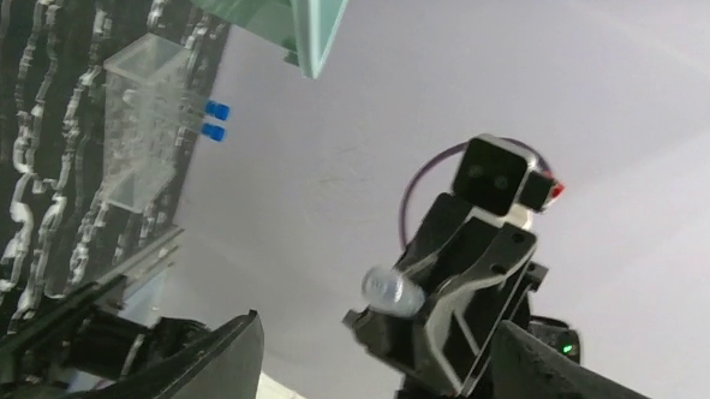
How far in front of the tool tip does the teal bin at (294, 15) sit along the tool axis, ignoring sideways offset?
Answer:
187mm
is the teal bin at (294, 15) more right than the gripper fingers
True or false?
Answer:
false
